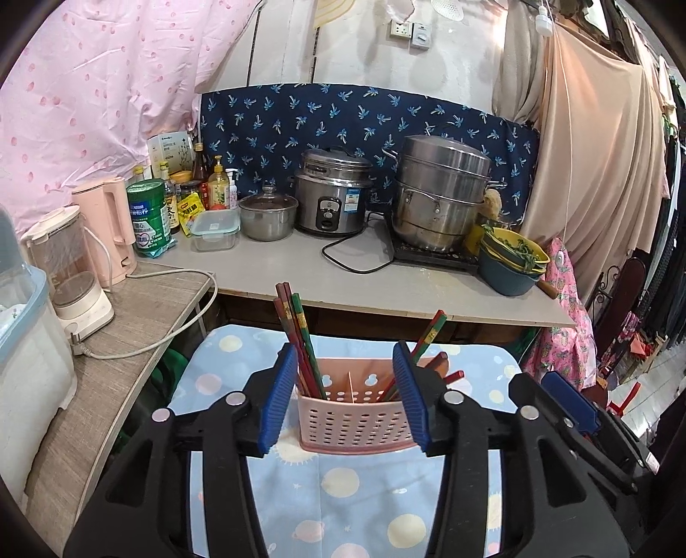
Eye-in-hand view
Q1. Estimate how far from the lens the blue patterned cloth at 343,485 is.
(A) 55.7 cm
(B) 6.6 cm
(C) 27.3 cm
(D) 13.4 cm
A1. (C)

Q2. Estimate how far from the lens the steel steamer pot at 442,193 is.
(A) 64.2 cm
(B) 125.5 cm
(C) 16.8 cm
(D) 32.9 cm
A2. (A)

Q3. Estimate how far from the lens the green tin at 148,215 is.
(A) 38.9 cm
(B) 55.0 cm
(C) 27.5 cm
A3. (B)

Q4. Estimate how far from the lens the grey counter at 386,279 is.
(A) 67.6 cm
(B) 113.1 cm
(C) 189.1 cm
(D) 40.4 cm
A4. (A)

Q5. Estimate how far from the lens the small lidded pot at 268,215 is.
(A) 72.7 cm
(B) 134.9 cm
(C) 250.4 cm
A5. (A)

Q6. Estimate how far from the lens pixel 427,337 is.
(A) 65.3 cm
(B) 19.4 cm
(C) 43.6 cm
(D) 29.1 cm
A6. (D)

